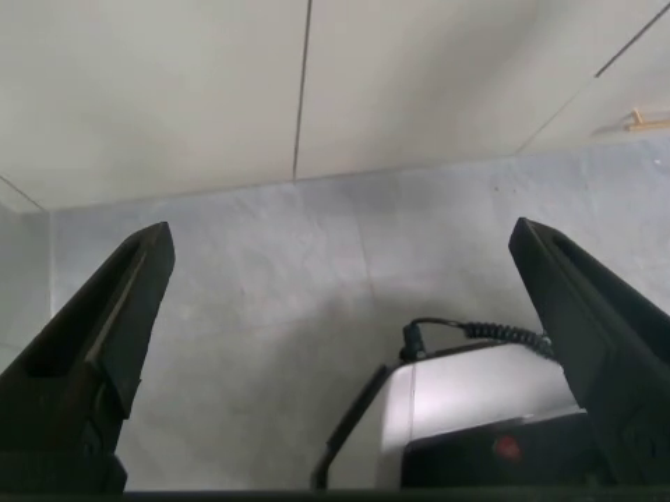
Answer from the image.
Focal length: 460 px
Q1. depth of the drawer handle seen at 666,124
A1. 805 millimeters

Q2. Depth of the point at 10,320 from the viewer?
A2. 617 millimeters

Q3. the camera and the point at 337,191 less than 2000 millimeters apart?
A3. yes

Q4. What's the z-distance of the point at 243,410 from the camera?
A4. 740 millimeters

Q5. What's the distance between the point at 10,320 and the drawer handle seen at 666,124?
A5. 1087 millimeters

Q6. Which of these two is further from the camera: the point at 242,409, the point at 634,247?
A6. the point at 634,247

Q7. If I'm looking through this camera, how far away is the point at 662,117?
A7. 844 millimeters

